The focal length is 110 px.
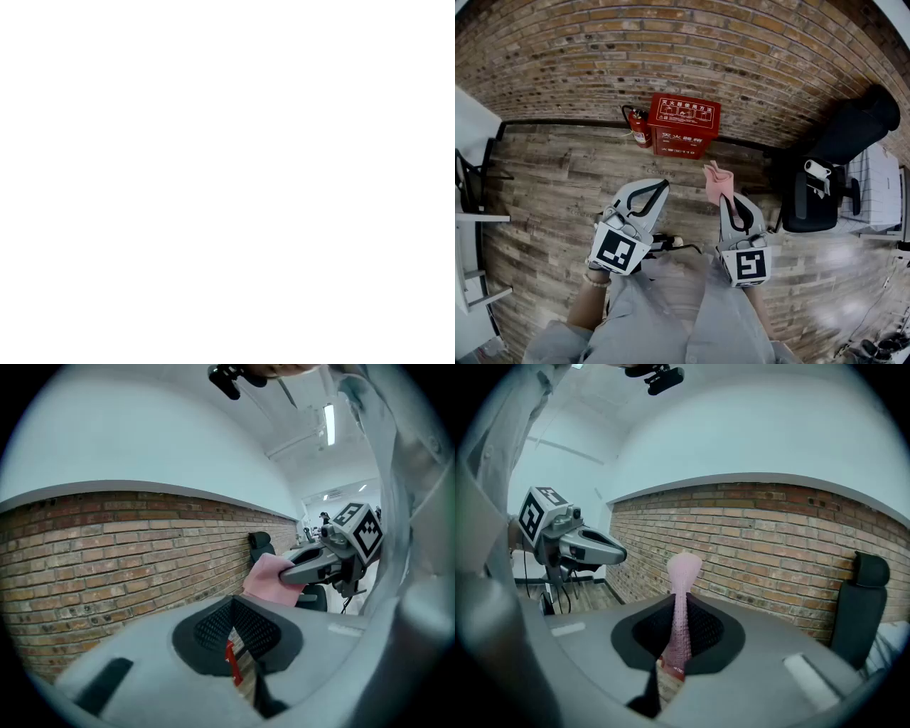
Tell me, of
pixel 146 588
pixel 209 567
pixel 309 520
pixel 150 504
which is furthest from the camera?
pixel 309 520

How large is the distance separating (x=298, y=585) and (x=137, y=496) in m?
0.77

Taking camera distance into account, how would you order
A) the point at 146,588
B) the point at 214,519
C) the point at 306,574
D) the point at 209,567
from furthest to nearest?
the point at 214,519 > the point at 209,567 > the point at 146,588 > the point at 306,574

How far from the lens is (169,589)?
0.51 meters

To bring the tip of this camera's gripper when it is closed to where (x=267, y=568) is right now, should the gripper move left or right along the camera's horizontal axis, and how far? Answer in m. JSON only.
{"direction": "right", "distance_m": 0.063}

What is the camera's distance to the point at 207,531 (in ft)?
2.47

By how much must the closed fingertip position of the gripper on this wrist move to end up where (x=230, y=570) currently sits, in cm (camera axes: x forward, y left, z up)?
(73.6, -0.9, -15.5)

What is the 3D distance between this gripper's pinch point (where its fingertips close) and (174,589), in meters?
0.56

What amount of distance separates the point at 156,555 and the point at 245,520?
872mm

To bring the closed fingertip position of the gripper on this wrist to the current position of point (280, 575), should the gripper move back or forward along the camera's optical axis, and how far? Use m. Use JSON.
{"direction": "forward", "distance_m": 0.069}

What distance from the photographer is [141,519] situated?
464 millimetres

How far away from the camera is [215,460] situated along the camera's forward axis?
70.9cm

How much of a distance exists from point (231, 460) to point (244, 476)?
0.651 ft

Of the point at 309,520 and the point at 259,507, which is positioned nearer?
the point at 259,507

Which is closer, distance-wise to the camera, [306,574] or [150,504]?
[306,574]

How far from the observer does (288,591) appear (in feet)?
0.59

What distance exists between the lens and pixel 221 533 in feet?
2.76

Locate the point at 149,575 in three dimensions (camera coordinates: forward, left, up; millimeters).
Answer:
(458, 399, -160)

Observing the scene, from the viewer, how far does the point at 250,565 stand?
1.04 m

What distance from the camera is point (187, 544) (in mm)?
631

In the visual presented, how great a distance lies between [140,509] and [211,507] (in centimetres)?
49.0

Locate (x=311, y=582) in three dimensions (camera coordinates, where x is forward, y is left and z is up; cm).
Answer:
(14.9, -14.0, -6.3)

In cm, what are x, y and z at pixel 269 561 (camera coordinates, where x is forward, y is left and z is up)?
(18.5, -7.4, -3.0)

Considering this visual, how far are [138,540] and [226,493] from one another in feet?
2.05

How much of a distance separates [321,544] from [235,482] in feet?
2.81

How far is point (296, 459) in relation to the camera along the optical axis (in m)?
2.21

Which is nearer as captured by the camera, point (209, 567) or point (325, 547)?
point (325, 547)
